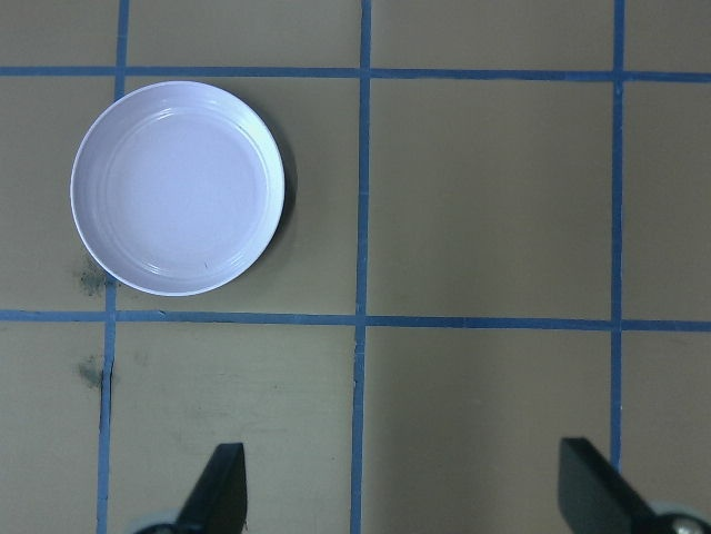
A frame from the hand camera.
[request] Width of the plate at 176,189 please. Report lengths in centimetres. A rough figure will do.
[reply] Around 20 centimetres
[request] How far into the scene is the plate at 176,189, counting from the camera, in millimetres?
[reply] Around 491 millimetres
